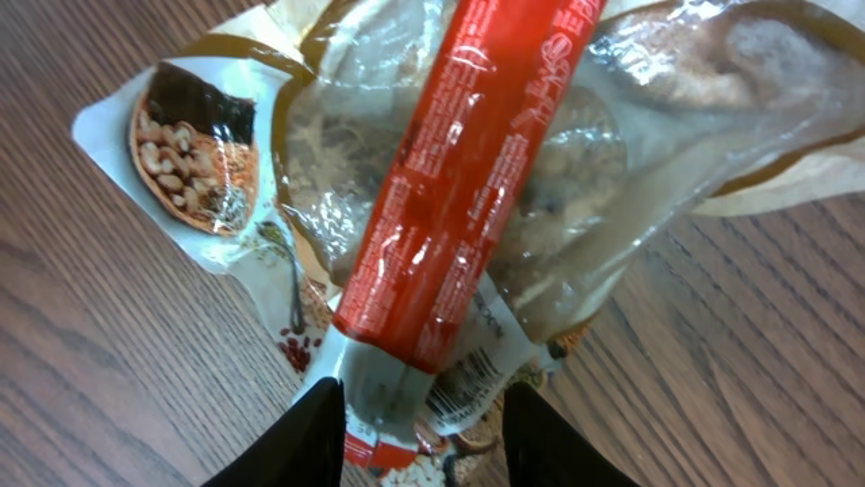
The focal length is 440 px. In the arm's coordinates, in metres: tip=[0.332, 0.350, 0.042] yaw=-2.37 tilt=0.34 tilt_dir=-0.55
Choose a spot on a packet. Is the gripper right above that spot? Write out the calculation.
Packet: at (299, 54)
Going straight down, the gripper lands at: (430, 386)
Offset right in the image ~ -0.036 m
Offset up in the image ~ 0.082 m
Image right, in the arm's axes = (cos(yaw), sin(yaw)) = (cos(-2.37), sin(-2.37)) = (-0.717, -0.697)
Image up, in the arm's axes = (-sin(yaw), cos(yaw)) = (0.697, -0.717)
Move = offset right * image right + offset up * image up = -0.036 * (-0.717, -0.697) + 0.082 * (0.697, -0.717) = (0.083, -0.034) m
Goal = tip + move = (0.332, 0.350) + (0.083, -0.034) = (0.415, 0.316) m
Length of the move = sqrt(0.083**2 + (-0.034)**2) = 0.090 m
Lined up (within 0.02 m)? 0.090 >= 0.02, so no
